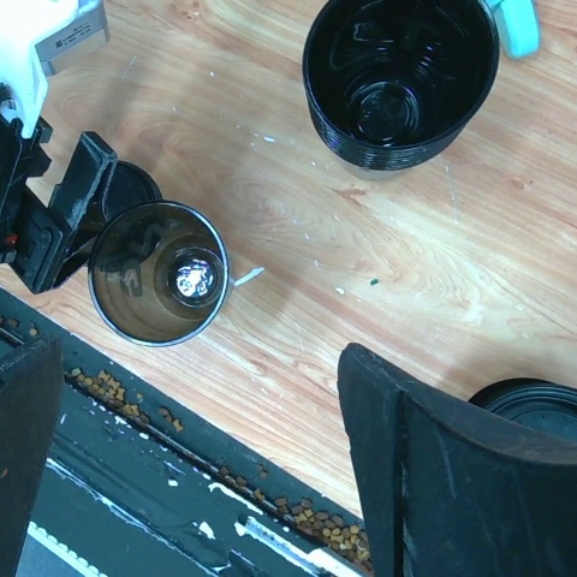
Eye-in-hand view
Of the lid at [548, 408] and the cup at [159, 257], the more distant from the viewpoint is the cup.
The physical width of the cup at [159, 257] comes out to 9 cm.
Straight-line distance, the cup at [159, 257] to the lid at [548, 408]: 26 cm.
